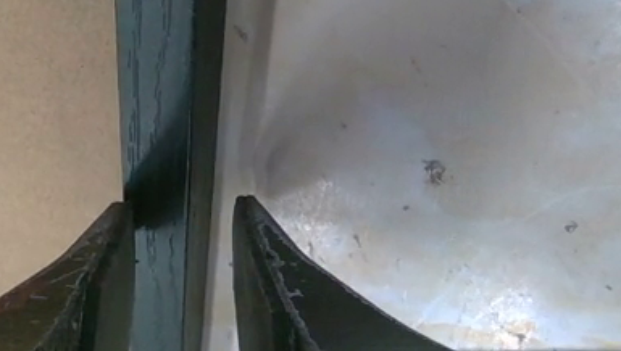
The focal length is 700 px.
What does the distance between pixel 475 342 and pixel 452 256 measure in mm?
26

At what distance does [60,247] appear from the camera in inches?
7.07

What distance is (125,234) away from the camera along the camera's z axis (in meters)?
0.12

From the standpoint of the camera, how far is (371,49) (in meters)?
0.12

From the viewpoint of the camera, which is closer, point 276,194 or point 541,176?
point 541,176

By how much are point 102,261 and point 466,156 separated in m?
0.07

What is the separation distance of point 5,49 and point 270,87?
58 mm

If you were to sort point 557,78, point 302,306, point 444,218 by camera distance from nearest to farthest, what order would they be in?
point 302,306 → point 557,78 → point 444,218

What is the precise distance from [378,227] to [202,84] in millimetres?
47

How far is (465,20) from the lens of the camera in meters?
0.11

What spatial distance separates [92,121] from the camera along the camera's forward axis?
0.14 metres

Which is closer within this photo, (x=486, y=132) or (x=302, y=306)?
(x=302, y=306)

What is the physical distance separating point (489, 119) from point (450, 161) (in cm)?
1.2

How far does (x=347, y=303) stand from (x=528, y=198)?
5.4 cm

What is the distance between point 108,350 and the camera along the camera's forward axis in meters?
0.10

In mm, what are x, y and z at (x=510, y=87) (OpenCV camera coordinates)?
(32, -15, 119)

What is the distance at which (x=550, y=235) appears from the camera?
0.14 metres

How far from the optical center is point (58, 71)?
13.9 cm

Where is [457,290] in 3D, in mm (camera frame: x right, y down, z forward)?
(30, 23, 153)

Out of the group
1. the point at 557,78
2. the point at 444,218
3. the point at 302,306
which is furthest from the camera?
the point at 444,218

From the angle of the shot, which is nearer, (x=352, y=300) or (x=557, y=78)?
(x=352, y=300)

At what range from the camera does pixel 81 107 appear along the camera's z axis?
0.472 ft

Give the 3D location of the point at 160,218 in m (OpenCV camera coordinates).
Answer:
(-0.033, 0.009, 0.151)
